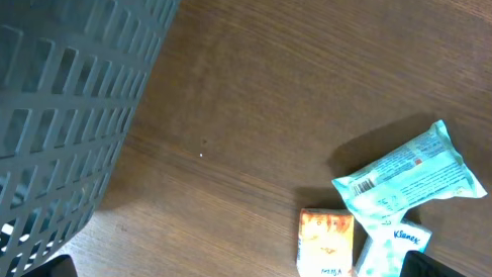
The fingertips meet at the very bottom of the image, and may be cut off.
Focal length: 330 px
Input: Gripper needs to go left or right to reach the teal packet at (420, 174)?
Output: right
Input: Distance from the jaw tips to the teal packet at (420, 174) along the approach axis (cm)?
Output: 20.9
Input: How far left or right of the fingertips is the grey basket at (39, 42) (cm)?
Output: left 10.2
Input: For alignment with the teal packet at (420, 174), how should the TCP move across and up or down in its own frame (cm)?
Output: right 17.5 / down 8.5
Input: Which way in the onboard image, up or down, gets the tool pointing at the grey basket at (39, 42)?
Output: up
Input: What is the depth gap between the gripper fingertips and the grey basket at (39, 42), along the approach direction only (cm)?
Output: 10.3
